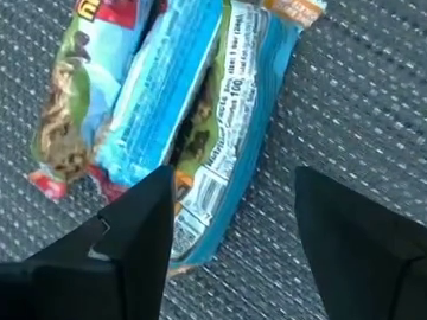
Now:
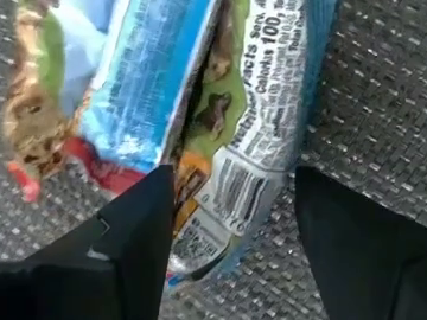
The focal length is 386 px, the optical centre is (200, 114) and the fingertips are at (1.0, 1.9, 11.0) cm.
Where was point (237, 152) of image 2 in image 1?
[211, 169]
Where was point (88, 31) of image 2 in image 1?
[108, 81]
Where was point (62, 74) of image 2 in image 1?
[86, 110]
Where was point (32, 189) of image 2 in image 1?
[53, 191]
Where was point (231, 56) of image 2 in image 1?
[212, 103]
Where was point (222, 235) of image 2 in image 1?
[198, 226]
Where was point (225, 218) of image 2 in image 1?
[201, 215]
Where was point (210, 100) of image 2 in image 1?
[196, 135]
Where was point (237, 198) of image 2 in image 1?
[210, 201]
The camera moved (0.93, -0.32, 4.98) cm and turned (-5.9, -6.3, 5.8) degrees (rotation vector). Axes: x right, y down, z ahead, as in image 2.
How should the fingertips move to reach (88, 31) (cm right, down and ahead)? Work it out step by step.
Same point in image 1: (108, 81)
Lens distortion: small
Without the rotation = (108, 81) rotated by (5.9, 6.3, -5.8) degrees = (146, 49)
Shift in x = 146 − 88 = 58 px
Pixels from centre = 146 − 200 = -54 px
Depth = (focal length × move right − pixels from centre × move ahead) / shift = (386 × 0.93 − (-54) × 4.98) / 58 = (358.98 − (-268.92)) / 58 = 627.9 / 58 = 10.8 cm
Right of the camera = (x − centre x) × depth / focal length = (88 − 200) × 10.8 / 386 = -3.1 cm
Down from the camera = (y − centre y) × depth / focal length = (31 − 114) × 10.8 / 386 = -2.3 cm
From the fingertips = (right, down, depth) − fingertips = (-3.1, -2.3, 10.8) − (1.0, 1.9, 11.0) = (-4.1, -4.2, -0.2) cm
Would the fingertips close on that exact spot? no
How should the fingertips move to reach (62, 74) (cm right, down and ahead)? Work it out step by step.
Same point in image 1: (86, 110)
Lens distortion: small
Without the rotation = (86, 110) rotated by (5.9, 6.3, -5.8) degrees = (129, 80)
Shift in x = 129 − 62 = 67 px
Pixels from centre = 129 − 200 = -71 px
Depth = (focal length × move right − pixels from centre × move ahead) / shift = (386 × 0.93 − (-71) × 4.98) / 67 = (358.98 − (-353.58)) / 67 = 712.56 / 67 = 10.6 cm
Right of the camera = (x − centre x) × depth / focal length = (62 − 200) × 10.6 / 386 = -3.8 cm
Down from the camera = (y − centre y) × depth / focal length = (74 − 114) × 10.6 / 386 = -1.1 cm
From the fingertips = (right, down, depth) − fingertips = (-3.8, -1.1, 10.6) − (1.0, 1.9, 11.0) = (-4.8, -3.0, -0.4) cm
Would the fingertips close on that exact spot? no
